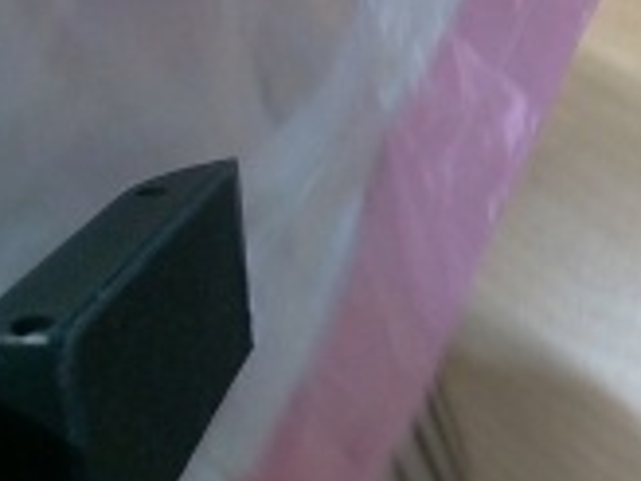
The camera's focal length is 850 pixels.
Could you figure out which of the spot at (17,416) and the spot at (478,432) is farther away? The spot at (478,432).
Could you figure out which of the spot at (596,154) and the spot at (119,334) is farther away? The spot at (596,154).
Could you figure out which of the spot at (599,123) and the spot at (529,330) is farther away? The spot at (599,123).
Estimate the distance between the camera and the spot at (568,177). Roughly 307 mm.
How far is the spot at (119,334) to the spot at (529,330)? Roughly 214 mm.
